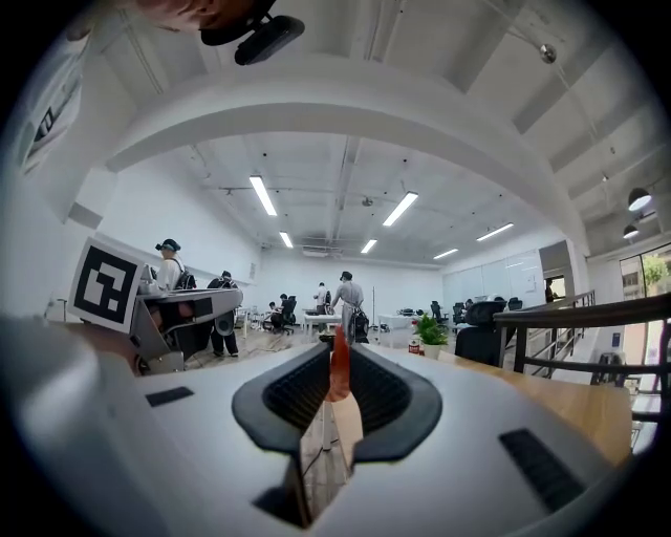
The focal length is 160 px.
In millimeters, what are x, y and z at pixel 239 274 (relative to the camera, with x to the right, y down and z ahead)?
(-3281, 245, 4684)

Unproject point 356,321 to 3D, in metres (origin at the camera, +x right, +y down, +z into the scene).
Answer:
(0.288, 0.934, 2.620)

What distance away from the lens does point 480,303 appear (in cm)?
83.0

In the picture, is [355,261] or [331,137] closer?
[331,137]

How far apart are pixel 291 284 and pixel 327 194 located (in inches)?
148.58

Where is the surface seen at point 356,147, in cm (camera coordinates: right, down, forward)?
(28.6, -202.6, 231.8)

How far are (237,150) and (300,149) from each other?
45.64 inches

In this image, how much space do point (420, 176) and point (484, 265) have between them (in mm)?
4082

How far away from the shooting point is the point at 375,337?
4800 millimetres

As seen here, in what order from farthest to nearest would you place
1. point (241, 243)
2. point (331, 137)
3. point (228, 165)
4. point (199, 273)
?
point (241, 243)
point (199, 273)
point (228, 165)
point (331, 137)

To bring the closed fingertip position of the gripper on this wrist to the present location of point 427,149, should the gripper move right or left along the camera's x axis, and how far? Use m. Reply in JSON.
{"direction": "right", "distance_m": 0.655}

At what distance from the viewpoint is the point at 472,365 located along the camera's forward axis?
2.040 feet

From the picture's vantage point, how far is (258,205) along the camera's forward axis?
380.3cm

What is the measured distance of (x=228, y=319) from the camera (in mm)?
2379

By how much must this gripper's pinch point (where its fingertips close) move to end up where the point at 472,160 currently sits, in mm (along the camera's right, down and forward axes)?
(1083, -915, 817)

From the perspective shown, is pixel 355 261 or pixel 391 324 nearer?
pixel 391 324

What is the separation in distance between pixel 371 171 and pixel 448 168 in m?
1.639

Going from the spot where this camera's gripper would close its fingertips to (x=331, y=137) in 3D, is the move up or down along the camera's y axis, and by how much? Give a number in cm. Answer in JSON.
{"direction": "up", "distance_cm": 210.1}

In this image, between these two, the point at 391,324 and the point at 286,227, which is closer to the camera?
the point at 391,324

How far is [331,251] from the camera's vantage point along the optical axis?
6.083m

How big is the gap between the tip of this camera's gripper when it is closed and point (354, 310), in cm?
265.2

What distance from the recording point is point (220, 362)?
6.299 ft

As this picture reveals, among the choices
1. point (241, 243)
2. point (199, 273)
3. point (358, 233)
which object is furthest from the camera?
point (358, 233)

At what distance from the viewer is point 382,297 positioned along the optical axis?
20.080 feet

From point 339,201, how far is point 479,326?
3.771 meters

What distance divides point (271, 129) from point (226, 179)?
2971 millimetres

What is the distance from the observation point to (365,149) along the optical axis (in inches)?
97.00
